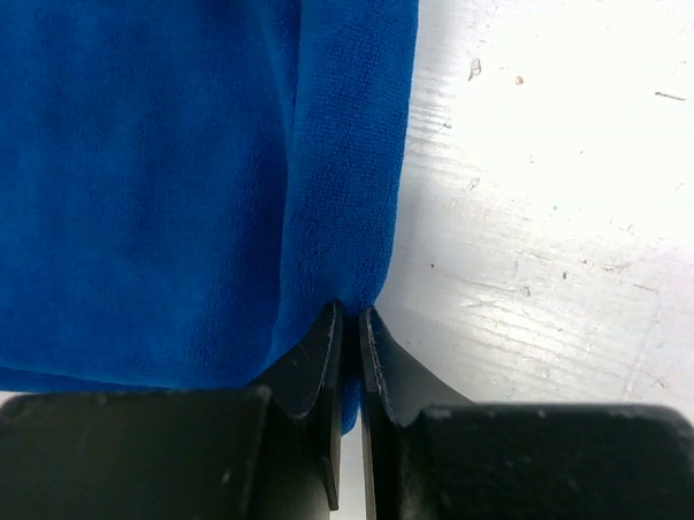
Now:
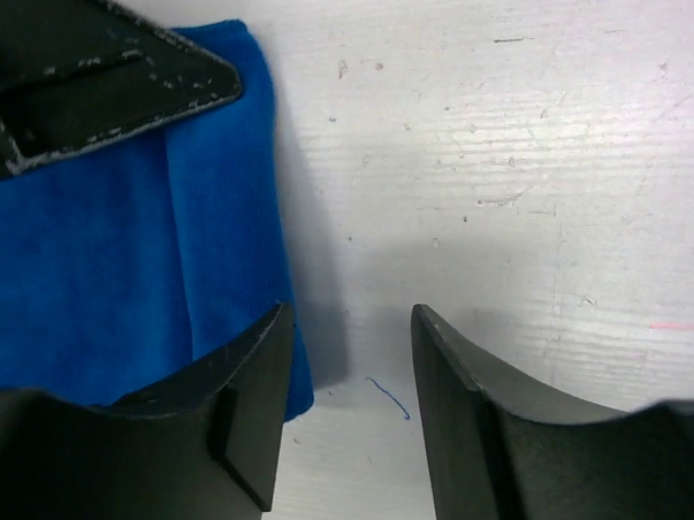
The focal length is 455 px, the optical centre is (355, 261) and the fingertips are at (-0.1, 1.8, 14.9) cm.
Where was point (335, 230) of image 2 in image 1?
[418, 252]
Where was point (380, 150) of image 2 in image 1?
[494, 176]
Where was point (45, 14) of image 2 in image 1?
out of view
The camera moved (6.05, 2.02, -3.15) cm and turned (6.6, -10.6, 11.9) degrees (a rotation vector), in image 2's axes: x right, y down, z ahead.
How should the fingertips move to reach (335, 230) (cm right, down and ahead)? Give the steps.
Same point in image 1: (418, 252)
Lens distortion: small
With the camera's turn undone = (418, 252) rotated by (-6.6, 10.6, -11.9) degrees = (509, 283)
Parallax in x = 509 - 335 = 174 px
Pixels from centre = 509 - 355 = 154 px
Depth = (focal length * move right - pixels from centre * move ahead) / parallax = (455 * 6.05 - 154 * (-3.15)) / 174 = (2752.75 - (-485.1)) / 174 = 3237.85 / 174 = 18.6 cm
Right of the camera = (x - centre x) * depth / focal length = (335 - 355) * 18.6 / 455 = -0.8 cm
Down from the camera = (y - centre y) * depth / focal length = (230 - 261) * 18.6 / 455 = -1.3 cm
From the fingertips = (right, down, depth) - fingertips = (-0.8, -1.3, 18.6) - (-0.1, 1.8, 14.9) = (-0.7, -3.1, 3.7) cm
Between the fingers? no
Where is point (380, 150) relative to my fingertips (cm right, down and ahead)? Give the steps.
Same point in image 1: (494, 176)
Lens distortion: small
With the camera's turn undone = (494, 176) rotated by (-6.6, 10.6, -11.9) degrees = (571, 188)
Parallax in x = 571 - 380 = 191 px
Pixels from centre = 571 - 355 = 216 px
Depth = (focal length * move right - pixels from centre * move ahead) / parallax = (455 * 6.05 - 216 * (-3.15)) / 191 = (2752.75 - (-680.4)) / 191 = 3433.15 / 191 = 18.0 cm
Right of the camera = (x - centre x) * depth / focal length = (380 - 355) * 18.0 / 455 = 1.0 cm
Down from the camera = (y - centre y) * depth / focal length = (150 - 261) * 18.0 / 455 = -4.4 cm
From the fingertips = (right, down, depth) - fingertips = (1.0, -4.4, 18.0) - (-0.1, 1.8, 14.9) = (1.1, -6.2, 3.1) cm
Between the fingers? no
